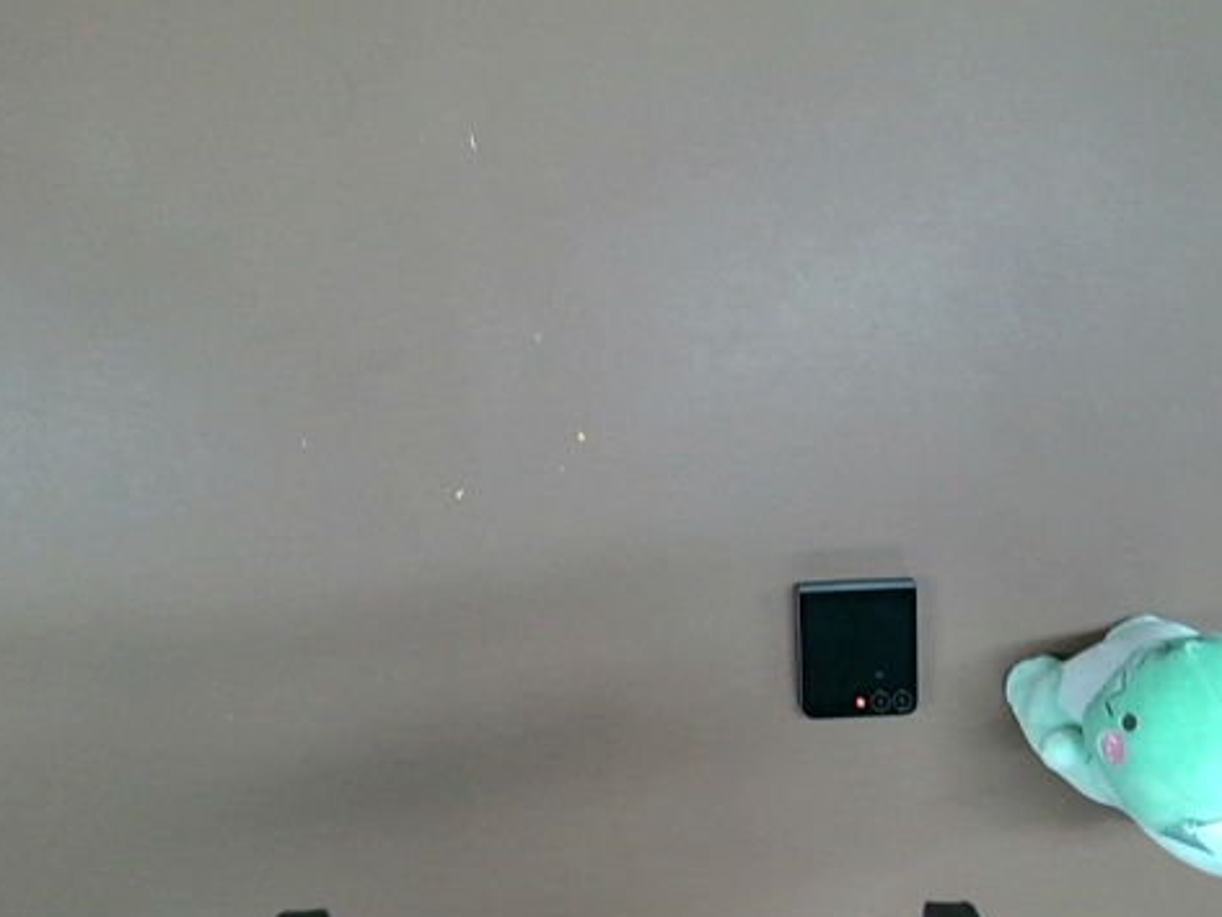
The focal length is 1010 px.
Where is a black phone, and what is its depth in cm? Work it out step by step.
Position in the image: (858, 648)
Endpoints: (855, 582), (860, 717)
Apparent size = sqrt((860 - 855)^2 + (717 - 582)^2) = 135 px
Real size: about 8.2 cm
Depth = focal length * real size / apparent size = 1010 * 8.2 / 135 = 61.3 cm
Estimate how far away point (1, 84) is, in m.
0.572
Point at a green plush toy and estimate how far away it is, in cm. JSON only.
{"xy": [1194, 747], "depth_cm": 43.7}
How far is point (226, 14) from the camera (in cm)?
56.4
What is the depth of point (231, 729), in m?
0.626
